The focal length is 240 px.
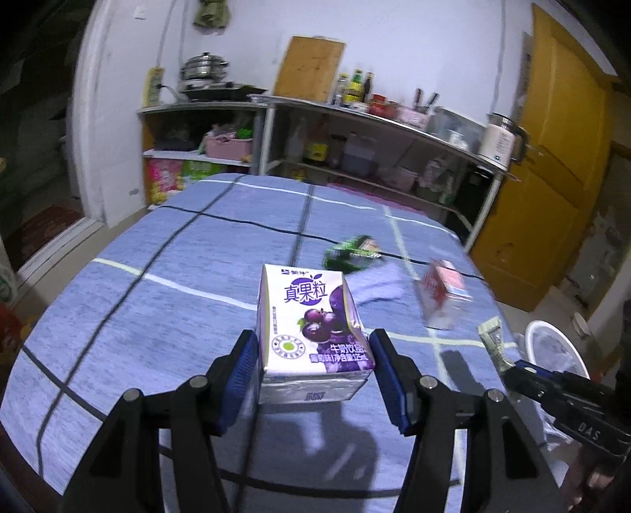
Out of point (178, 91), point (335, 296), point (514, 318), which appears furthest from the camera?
point (514, 318)

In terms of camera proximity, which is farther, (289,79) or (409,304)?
(289,79)

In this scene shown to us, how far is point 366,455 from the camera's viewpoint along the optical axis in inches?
5.24

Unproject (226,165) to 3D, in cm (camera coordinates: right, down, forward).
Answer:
(-38.4, -47.4, 97.4)

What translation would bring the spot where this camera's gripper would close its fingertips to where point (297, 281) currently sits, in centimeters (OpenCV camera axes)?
(-0.8, -2.9, 0.1)

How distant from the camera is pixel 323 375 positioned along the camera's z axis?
95 mm

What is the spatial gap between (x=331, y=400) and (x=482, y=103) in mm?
1631

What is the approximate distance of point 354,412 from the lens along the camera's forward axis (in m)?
0.162

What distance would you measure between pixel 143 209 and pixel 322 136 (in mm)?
1080

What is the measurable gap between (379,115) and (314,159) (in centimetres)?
41.6

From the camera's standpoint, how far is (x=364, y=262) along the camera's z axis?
0.841 feet

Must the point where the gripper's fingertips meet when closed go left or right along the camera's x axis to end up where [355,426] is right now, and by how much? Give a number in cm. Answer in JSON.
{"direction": "right", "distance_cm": 3.2}

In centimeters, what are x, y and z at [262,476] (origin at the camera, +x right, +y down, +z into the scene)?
(-3.2, 13.0, 11.1)

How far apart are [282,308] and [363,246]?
176mm

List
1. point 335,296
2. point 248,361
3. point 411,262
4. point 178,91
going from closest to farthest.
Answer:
point 248,361 → point 335,296 → point 411,262 → point 178,91

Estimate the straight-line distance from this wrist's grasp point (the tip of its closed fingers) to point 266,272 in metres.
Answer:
0.043

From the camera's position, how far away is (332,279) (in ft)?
0.459

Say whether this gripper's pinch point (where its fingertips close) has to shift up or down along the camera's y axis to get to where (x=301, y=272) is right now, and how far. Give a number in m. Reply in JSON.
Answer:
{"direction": "up", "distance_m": 0.034}

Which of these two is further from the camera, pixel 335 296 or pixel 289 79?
pixel 289 79

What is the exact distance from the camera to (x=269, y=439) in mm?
134

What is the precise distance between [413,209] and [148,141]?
1457 mm

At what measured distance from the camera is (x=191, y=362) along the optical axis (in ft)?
0.543

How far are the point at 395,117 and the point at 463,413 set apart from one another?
131.4 centimetres

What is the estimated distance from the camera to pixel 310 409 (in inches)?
6.24

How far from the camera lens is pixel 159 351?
0.535 feet

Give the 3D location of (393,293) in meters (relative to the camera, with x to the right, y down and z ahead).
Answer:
(0.094, 0.025, 0.267)

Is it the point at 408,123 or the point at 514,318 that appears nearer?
the point at 408,123
